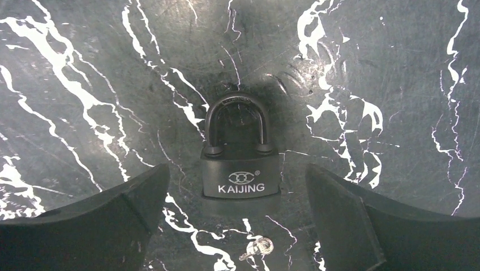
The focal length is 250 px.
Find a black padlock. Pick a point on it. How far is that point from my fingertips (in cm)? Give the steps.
Where the fingertips would meet: pixel (237, 169), depth ≈ 14.9 cm
Black padlock: pixel (240, 165), depth ≈ 15.8 cm
Ahead = object depth - fingertip depth = 15.8 - 14.9 = 0.9 cm
Right of the fingertips ≈ 0.2 cm
Down from the fingertips ≈ -0.2 cm
Straight-line distance = √(ahead² + right² + down²) = √(0.9² + 0.2² + (-0.2)²) = 0.9 cm
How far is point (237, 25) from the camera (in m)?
0.143
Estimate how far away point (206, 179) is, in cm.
16.5
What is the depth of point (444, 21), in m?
0.145
